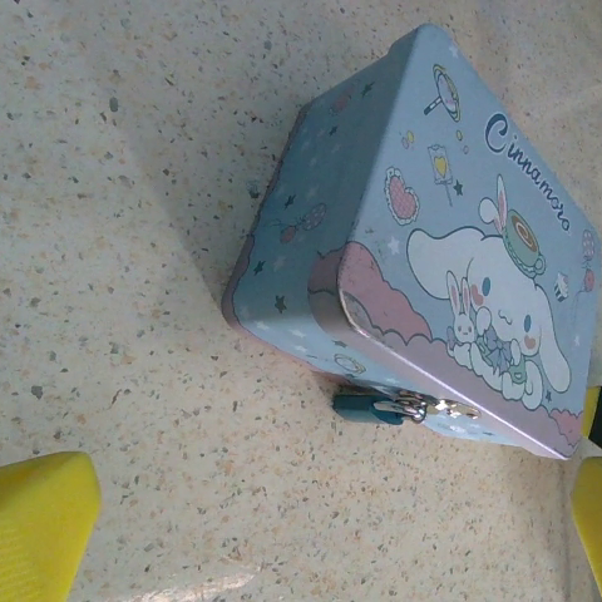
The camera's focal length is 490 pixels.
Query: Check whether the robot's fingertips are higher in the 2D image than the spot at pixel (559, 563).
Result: Yes.
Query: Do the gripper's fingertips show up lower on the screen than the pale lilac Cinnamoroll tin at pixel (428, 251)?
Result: Yes.
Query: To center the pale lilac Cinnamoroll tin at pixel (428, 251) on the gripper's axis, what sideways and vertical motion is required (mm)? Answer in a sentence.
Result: In its own frame, the gripper should go toward the pale lilac Cinnamoroll tin at pixel (428, 251) by 33 mm to the right and 10 mm up.
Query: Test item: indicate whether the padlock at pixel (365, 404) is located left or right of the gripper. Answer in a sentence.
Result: The lateral correction needed for the padlock at pixel (365, 404) is to the right.
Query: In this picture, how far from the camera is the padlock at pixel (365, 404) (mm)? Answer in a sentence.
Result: In this image, the depth of the padlock at pixel (365, 404) is roughly 220 mm.
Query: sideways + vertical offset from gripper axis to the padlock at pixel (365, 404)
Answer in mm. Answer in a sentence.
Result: To center the padlock at pixel (365, 404) on the tool axis, the gripper moves 14 mm to the right and 69 mm down.
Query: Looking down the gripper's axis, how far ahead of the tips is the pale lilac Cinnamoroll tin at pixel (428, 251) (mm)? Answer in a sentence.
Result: The approach depth from the fingertips to the pale lilac Cinnamoroll tin at pixel (428, 251) is about 95 mm.
